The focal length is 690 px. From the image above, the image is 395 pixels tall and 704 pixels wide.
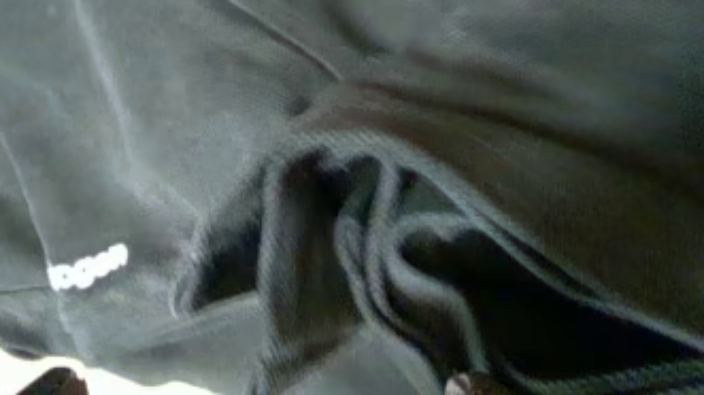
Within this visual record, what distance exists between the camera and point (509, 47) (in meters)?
0.150

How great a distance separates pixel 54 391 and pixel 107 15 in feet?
0.407

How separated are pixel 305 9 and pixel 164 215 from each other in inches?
3.25

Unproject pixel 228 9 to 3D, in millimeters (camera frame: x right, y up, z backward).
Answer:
(-31, 46, -166)

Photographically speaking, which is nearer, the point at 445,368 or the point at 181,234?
the point at 445,368

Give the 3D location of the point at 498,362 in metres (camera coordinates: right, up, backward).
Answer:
(0.027, -0.031, -0.136)

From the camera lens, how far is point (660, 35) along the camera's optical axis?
139mm

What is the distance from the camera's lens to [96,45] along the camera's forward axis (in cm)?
18.4

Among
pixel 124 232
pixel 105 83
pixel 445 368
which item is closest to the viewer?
pixel 445 368

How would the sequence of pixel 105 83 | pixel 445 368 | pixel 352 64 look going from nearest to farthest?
pixel 445 368 < pixel 352 64 < pixel 105 83

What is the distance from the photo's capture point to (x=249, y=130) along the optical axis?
16.8 cm

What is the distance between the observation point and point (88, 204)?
221 mm

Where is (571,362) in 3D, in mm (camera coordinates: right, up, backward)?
(41, -31, -139)

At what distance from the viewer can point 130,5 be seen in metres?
0.174

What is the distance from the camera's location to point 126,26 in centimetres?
17.6

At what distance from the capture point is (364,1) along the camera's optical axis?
0.164 m

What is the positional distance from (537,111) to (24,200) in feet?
0.622

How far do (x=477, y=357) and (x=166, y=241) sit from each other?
11.5 centimetres

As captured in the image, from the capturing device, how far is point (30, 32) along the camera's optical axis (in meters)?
0.204

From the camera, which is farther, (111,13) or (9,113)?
(9,113)

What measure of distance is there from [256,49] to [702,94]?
9.4cm

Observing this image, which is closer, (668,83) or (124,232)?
(668,83)

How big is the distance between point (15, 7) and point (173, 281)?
99 mm
